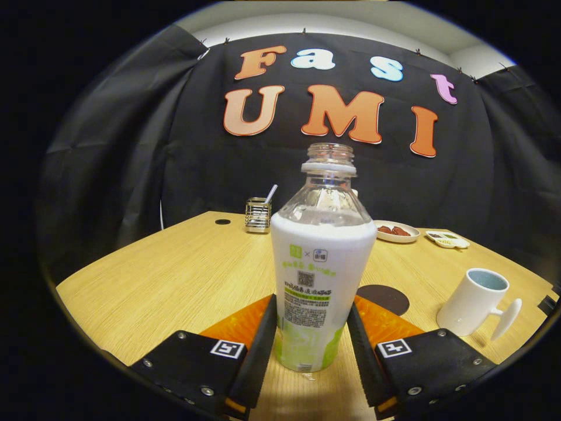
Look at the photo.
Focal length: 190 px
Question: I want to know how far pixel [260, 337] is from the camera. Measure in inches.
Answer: Roughly 3.3 inches

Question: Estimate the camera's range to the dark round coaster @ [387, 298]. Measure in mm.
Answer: Roughly 226 millimetres

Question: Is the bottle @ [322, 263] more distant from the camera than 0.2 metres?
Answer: Nope

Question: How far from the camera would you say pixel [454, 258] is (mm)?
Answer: Roughly 330 millimetres

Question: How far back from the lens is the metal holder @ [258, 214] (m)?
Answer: Roughly 0.526 metres

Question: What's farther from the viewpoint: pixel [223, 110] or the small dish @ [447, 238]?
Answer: Pixel [223, 110]

